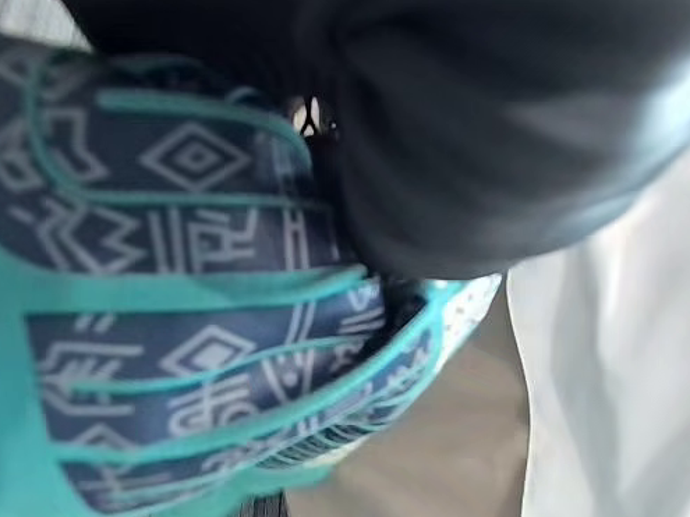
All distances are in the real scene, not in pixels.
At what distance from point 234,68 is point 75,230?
0.118ft

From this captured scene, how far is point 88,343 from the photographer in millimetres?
64

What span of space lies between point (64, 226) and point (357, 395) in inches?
2.28

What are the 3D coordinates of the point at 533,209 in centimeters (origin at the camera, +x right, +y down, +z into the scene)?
(2.7, -0.7, 6.2)

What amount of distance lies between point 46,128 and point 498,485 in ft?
0.83

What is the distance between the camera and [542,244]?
6.7 cm

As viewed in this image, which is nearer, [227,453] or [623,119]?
[623,119]

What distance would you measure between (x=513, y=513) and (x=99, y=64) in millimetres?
257

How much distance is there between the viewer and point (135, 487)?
0.07m

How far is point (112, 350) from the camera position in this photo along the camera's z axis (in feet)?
0.21

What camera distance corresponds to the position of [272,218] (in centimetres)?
6.8

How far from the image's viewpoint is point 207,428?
72 mm

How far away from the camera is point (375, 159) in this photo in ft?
0.21

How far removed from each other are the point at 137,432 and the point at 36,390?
1.7 centimetres

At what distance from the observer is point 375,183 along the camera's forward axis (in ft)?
0.21

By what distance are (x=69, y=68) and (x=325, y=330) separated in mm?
57

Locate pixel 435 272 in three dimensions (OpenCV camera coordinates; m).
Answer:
(0.016, 0.002, 0.073)

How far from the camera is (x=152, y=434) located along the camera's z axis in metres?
0.07

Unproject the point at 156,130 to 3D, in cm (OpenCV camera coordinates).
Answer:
(-2.9, -2.0, 6.4)
